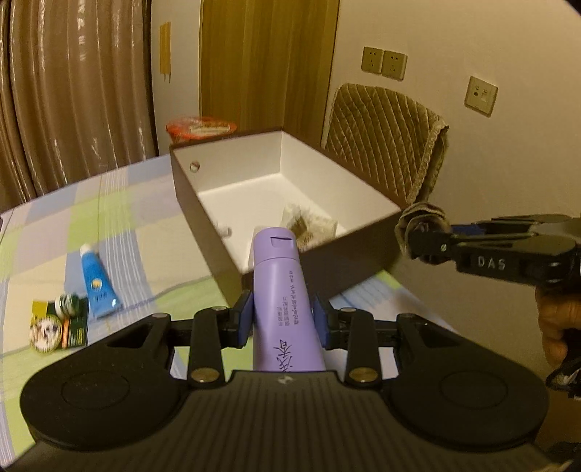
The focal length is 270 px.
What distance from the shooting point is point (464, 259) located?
0.14 metres

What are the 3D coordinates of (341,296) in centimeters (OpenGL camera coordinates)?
(7.5, -8.6, -35.2)

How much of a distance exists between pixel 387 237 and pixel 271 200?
25.5 cm

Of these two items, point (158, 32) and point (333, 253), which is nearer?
point (333, 253)

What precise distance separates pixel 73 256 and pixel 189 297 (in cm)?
24.2

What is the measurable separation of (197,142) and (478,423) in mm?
513

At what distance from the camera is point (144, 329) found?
8.3 centimetres

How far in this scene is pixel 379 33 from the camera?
2.115 feet

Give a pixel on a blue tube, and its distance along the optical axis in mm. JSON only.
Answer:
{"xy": [96, 283], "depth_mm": 309}

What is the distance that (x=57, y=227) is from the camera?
0.41 metres

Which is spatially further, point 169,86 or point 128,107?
point 128,107

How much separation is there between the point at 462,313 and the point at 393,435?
941 mm

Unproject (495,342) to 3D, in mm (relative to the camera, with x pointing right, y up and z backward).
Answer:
(704, -370, -647)

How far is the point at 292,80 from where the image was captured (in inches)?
31.39

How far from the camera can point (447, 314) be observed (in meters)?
0.80

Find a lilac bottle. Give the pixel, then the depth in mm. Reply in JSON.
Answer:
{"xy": [283, 298], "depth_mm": 133}

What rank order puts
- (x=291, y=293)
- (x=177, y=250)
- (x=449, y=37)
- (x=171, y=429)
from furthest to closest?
(x=449, y=37) > (x=177, y=250) > (x=291, y=293) > (x=171, y=429)

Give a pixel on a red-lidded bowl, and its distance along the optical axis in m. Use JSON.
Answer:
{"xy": [202, 129], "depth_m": 0.567}

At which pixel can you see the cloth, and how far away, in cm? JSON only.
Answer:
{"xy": [421, 214], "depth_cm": 20.7}

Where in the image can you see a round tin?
(45, 332)

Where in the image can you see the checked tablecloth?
[47,236]

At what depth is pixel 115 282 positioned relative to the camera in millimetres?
334

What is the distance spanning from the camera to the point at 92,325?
0.27m
